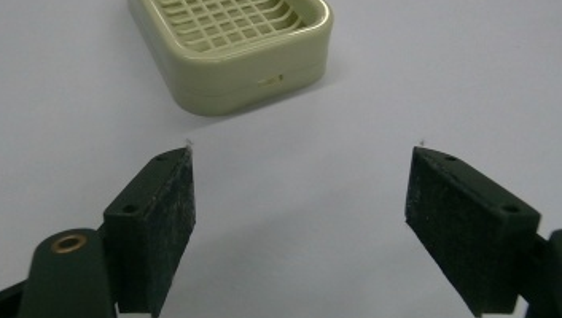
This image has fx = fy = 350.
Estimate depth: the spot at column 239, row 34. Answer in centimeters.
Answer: 17.6 centimeters
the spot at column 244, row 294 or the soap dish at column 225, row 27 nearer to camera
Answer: the spot at column 244, row 294
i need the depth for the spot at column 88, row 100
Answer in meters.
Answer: 0.163 meters
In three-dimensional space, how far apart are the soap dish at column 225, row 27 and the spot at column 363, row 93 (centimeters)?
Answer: 8.2 centimeters
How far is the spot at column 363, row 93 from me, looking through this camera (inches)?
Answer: 7.3 inches
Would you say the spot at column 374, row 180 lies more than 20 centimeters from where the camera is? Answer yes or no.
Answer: no
